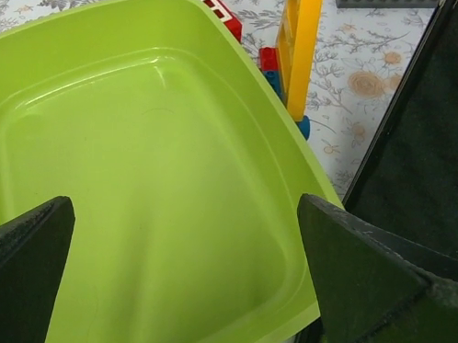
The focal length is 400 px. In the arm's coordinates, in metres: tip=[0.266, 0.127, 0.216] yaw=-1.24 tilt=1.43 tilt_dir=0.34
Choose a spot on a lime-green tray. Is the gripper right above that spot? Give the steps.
Lime-green tray: pixel (108, 108)
Spot straight below the gripper: (202, 311)
Offset right in the picture ≈ -0.098 m
Offset up in the picture ≈ 0.212 m
Picture right, in the arm's axes = (cos(yaw), sin(yaw)) = (cos(-1.24), sin(-1.24)) = (0.325, -0.946)
Picture up, in the arm's axes = (-sin(yaw), cos(yaw)) = (0.946, 0.325)
Move = offset right × picture right + offset up × picture up = -0.098 × (0.325, -0.946) + 0.212 × (0.946, 0.325) = (0.169, 0.162) m
Target = tip + move = (0.266, 0.127) + (0.169, 0.162) = (0.435, 0.289) m
Length of the move = √(0.169² + 0.162²) = 0.234 m
Lined up (within 0.02 m)? 0.234 ≥ 0.02, so no
